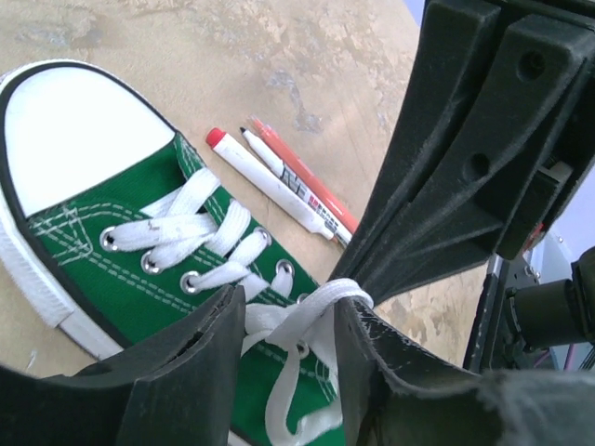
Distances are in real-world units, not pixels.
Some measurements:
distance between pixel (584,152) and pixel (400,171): 6.5 cm
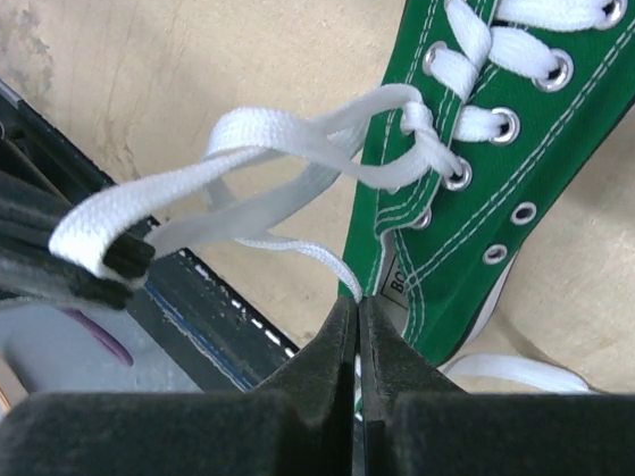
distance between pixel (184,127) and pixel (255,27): 8.8 cm
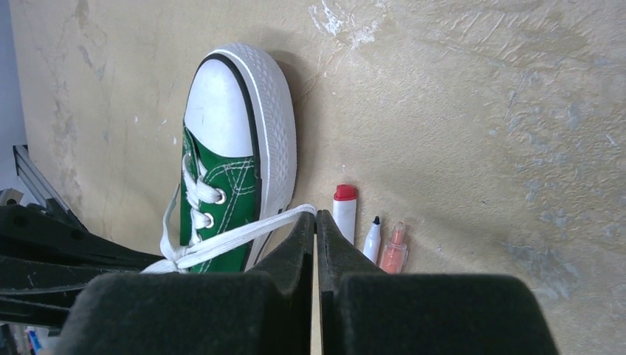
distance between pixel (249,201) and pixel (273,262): 10.8 cm
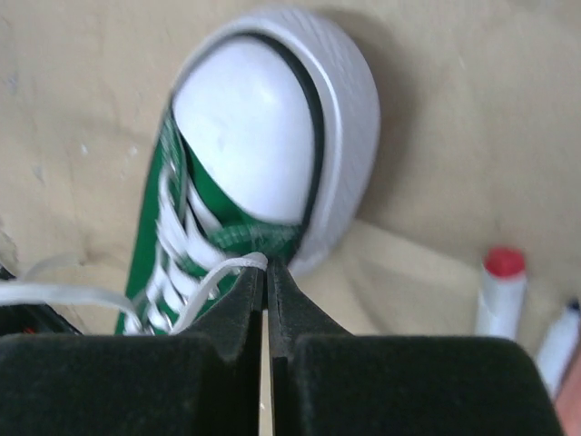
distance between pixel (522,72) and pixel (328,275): 10.9 cm
